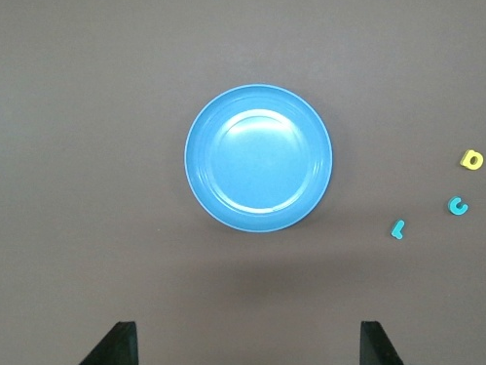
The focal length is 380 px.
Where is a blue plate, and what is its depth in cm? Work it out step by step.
Location: (258, 145)
Edges: (258, 84), (258, 231)
Size in the image = 231 - 84 = 147 px
True size ≈ 19.8 cm
Depth = focal length × true size / size in the image = 380 × 19.8 / 147 = 51.2 cm
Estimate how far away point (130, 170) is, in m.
0.536
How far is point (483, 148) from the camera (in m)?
0.520
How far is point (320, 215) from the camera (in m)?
0.537
